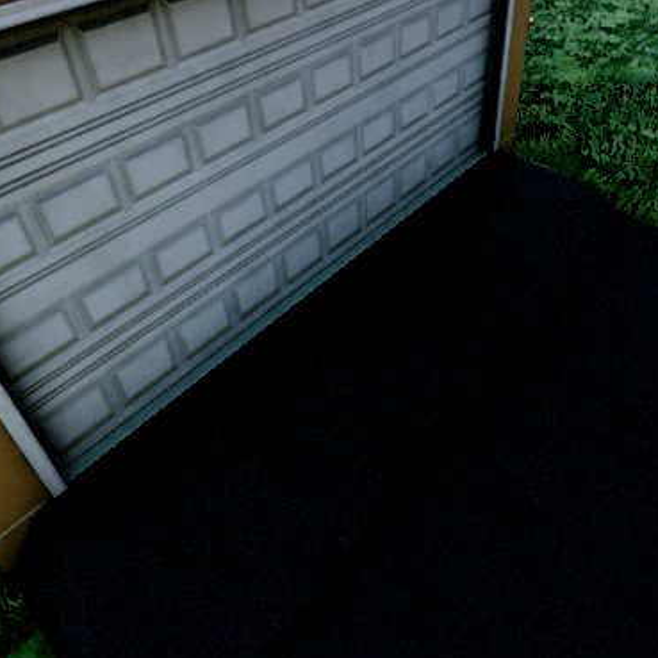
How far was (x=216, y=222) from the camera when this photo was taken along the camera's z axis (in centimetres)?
360

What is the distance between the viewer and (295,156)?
387cm

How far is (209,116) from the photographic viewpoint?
3172mm

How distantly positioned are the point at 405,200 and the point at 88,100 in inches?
129

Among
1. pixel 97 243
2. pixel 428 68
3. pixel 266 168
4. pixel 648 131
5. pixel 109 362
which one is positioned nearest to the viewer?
pixel 97 243

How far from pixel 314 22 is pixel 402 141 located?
157cm

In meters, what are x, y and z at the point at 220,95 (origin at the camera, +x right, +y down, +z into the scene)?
(-0.64, -1.38, 3.16)

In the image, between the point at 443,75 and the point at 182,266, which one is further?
the point at 443,75

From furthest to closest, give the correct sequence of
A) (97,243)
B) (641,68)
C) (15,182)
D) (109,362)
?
1. (641,68)
2. (109,362)
3. (97,243)
4. (15,182)

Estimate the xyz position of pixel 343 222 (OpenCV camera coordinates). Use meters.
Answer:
(0.10, -0.91, 4.67)

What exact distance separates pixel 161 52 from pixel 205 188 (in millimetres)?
860

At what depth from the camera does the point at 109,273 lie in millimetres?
3156

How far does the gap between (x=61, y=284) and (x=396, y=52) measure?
3.00 meters

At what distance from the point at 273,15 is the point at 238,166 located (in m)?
0.93

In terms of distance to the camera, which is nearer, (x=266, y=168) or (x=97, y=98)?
(x=97, y=98)

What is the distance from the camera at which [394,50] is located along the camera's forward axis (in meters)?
4.19

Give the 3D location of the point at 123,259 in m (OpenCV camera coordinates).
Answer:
(-1.19, -0.41, 3.18)

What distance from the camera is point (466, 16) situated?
471 cm

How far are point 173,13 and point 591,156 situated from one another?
5371 mm

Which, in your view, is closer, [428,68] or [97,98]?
[97,98]

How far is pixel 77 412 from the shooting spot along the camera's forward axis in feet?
11.3

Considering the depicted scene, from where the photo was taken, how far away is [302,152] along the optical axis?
3.91m

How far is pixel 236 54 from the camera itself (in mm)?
3110
